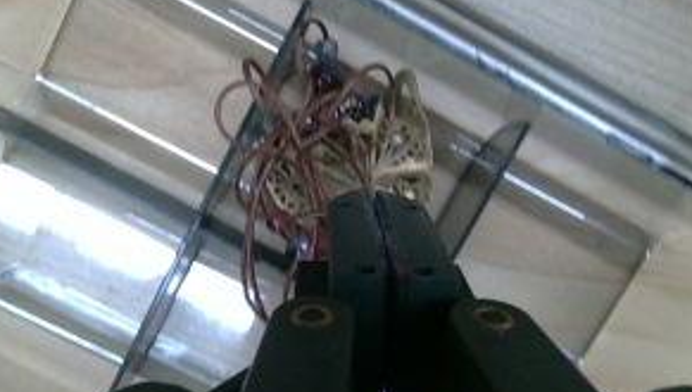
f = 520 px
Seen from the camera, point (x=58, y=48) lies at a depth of 141mm.
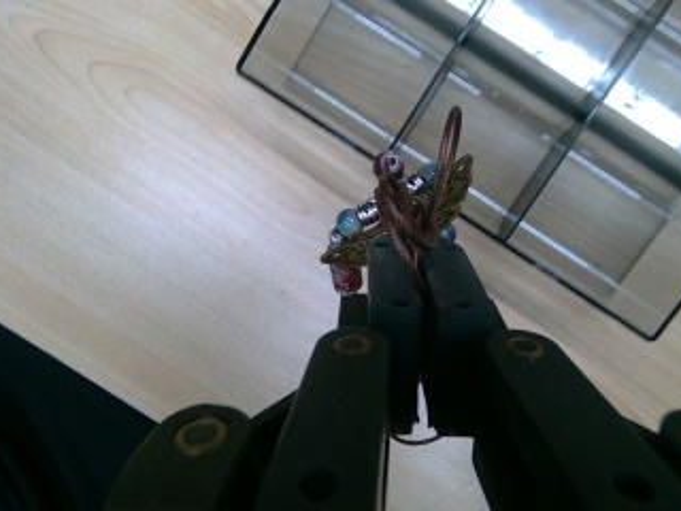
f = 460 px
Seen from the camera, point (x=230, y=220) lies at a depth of 227mm.
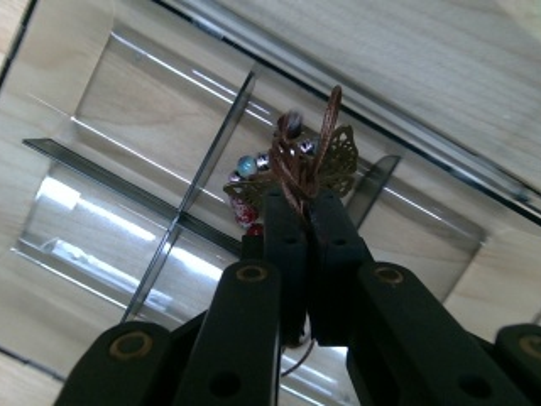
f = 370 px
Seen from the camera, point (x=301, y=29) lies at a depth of 146mm.
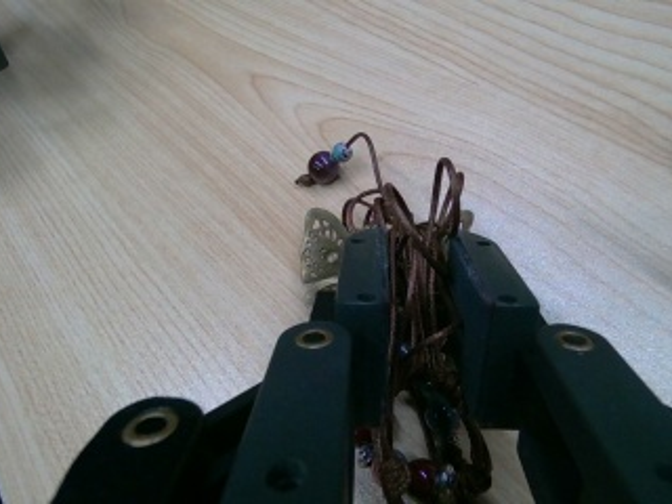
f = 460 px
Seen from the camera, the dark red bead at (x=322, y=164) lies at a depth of 145mm.
